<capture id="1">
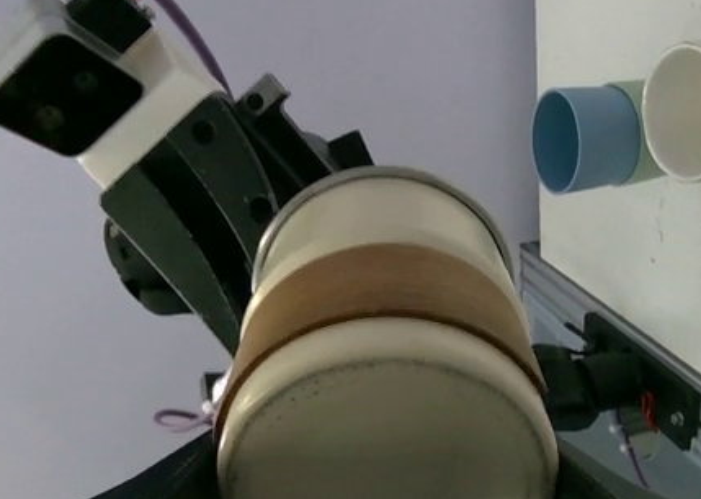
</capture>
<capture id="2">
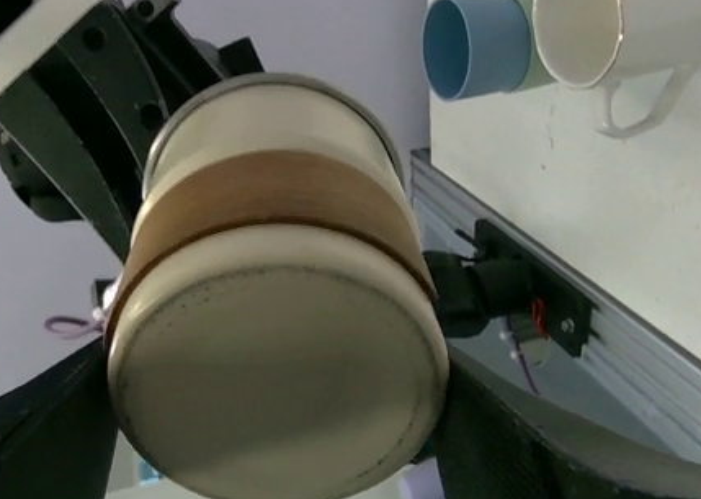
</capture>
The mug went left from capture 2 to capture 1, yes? no
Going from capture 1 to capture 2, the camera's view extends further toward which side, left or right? right
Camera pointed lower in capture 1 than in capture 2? no
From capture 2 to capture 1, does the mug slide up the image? no
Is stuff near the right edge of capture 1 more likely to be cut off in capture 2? no
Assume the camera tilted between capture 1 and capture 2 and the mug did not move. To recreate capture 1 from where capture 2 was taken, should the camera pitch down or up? up
